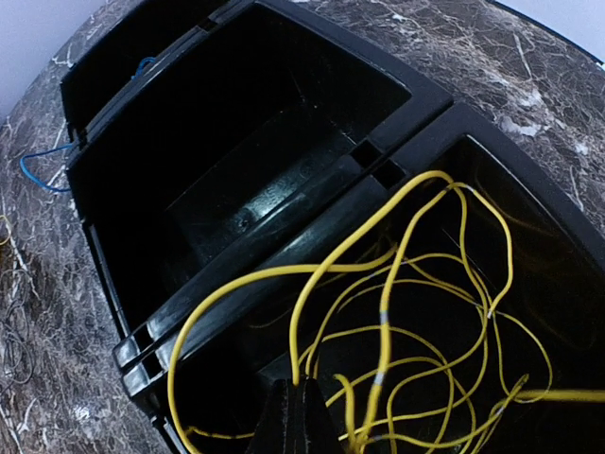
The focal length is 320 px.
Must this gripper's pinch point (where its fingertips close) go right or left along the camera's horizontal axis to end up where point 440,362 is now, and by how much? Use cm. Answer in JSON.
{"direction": "right", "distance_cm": 6.6}

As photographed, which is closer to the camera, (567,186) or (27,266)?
(567,186)

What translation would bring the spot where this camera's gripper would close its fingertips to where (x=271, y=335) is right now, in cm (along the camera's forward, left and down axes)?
(1.6, 0.8, -1.4)

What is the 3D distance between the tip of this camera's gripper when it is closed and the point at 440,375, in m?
0.07

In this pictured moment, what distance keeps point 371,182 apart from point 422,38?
6.92 inches

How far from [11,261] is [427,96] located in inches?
16.86

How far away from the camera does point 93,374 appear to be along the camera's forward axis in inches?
7.55

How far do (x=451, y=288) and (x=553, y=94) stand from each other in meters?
0.15

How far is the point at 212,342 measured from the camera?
0.290 feet

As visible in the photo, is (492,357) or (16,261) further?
(16,261)

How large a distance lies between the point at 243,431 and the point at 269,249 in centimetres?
10.5

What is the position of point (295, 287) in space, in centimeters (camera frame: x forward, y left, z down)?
(8.7, 0.0, 1.6)

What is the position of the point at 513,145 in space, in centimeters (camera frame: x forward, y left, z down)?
(7.3, -6.1, -2.3)

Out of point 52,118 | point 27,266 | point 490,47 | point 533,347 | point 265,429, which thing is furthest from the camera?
point 52,118

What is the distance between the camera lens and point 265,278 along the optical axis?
0.279ft

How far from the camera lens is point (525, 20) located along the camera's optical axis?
168 millimetres

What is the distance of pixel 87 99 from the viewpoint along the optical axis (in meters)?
0.22

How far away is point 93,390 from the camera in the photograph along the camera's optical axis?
0.614 feet

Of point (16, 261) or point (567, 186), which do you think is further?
point (16, 261)

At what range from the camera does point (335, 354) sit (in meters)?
0.15

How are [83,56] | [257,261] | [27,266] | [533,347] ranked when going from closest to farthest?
1. [257,261]
2. [533,347]
3. [83,56]
4. [27,266]

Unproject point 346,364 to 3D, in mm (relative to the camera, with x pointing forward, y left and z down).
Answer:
(142, -25, 64)

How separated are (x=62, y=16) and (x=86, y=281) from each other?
0.64 m

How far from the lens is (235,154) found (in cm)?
20.3

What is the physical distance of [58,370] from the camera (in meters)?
0.20

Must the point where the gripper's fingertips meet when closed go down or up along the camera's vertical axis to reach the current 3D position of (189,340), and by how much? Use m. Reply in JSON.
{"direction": "up", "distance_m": 0.019}

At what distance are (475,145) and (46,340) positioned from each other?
0.33 metres
